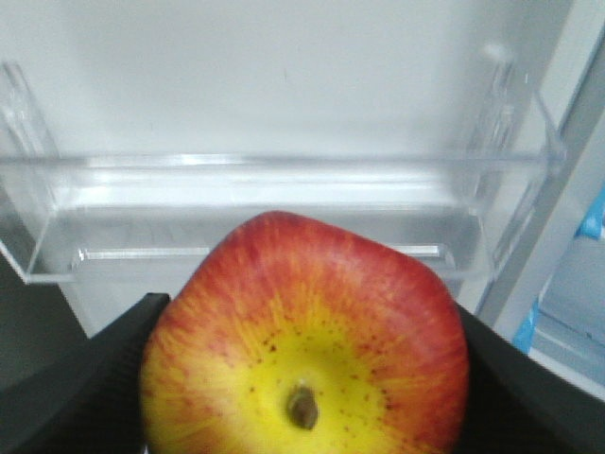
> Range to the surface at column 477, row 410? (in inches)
3.5 in
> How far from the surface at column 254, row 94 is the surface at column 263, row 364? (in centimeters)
24.8 cm
